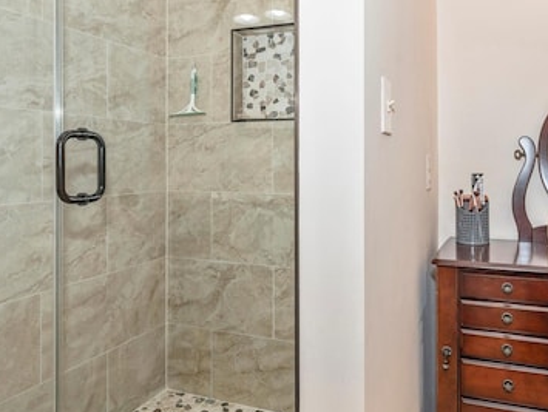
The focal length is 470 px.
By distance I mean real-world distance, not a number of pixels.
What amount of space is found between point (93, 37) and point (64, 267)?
985 mm

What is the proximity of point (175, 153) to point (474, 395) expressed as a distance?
1.75 metres

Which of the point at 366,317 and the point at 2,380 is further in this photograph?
the point at 2,380

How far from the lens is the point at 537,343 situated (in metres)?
1.32

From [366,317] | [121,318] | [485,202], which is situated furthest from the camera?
[121,318]

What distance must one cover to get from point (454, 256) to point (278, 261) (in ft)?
3.18

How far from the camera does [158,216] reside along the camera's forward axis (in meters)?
2.45

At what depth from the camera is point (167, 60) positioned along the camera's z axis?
242 cm

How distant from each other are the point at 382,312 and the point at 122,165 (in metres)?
1.61

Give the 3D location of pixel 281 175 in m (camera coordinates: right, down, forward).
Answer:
(0.05, -0.15, 2.21)

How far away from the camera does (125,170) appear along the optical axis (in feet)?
7.50

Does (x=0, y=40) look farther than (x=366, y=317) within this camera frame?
Yes

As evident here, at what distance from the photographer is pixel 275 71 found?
2.22m

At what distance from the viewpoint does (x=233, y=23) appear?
228cm

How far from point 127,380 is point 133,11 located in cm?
175

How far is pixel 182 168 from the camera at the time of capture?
8.04 ft

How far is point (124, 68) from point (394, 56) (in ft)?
5.04

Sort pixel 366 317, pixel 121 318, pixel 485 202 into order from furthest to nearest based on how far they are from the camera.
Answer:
pixel 121 318
pixel 485 202
pixel 366 317

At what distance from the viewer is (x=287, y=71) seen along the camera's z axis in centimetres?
218

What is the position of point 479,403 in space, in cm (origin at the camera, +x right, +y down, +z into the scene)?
(64, 61, 141)

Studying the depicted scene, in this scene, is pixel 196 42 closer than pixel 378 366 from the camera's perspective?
No

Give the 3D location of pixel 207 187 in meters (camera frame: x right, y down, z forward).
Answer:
(-0.32, -0.10, 2.40)

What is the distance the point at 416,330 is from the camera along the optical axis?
1.47 m
